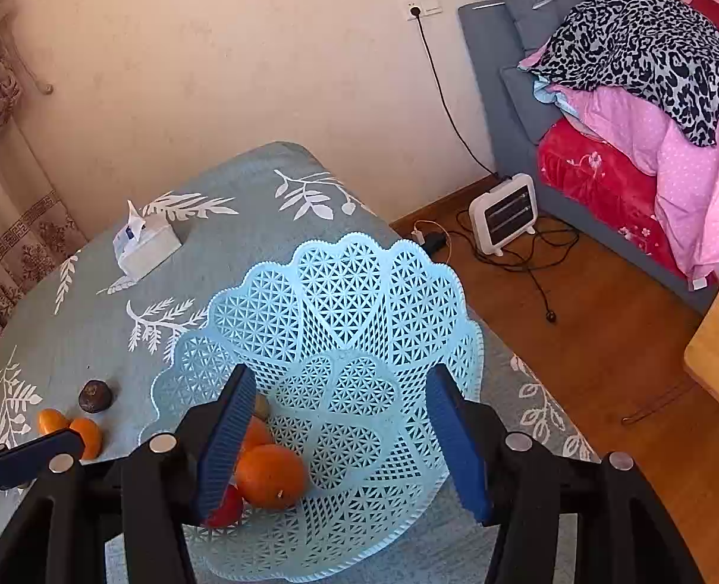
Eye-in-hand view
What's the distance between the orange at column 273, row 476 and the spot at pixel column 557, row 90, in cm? Taking depth into account, the orange at column 273, row 476 and the spot at pixel column 557, row 90 are 140.7 cm apart.
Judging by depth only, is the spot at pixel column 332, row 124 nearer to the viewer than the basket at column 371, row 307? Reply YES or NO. NO
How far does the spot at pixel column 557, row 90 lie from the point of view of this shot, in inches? The depth of the spot at pixel column 557, row 90 is 40.5 in.
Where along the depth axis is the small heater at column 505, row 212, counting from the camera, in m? The z-distance from the camera to the small heater at column 505, row 212 is 1.286 m.
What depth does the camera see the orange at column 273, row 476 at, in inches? Relative to the camera, the orange at column 273, row 476 sits at a depth of 6.7 in.
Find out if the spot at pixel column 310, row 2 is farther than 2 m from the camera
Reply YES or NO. NO
